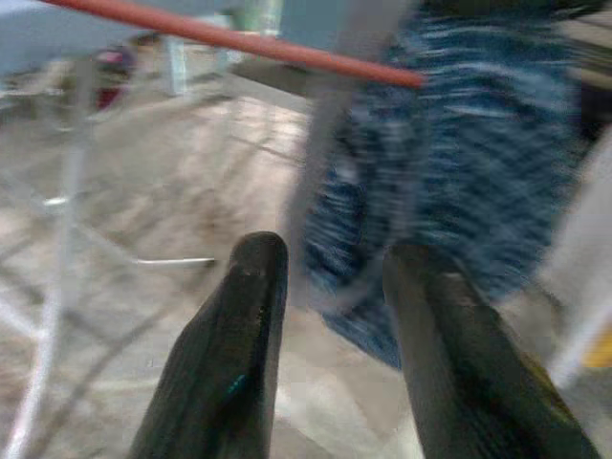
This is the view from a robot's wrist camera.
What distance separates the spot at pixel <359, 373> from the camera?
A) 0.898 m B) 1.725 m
A)
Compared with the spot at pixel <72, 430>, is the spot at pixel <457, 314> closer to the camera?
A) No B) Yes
B)
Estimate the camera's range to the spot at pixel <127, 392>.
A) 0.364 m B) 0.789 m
B)
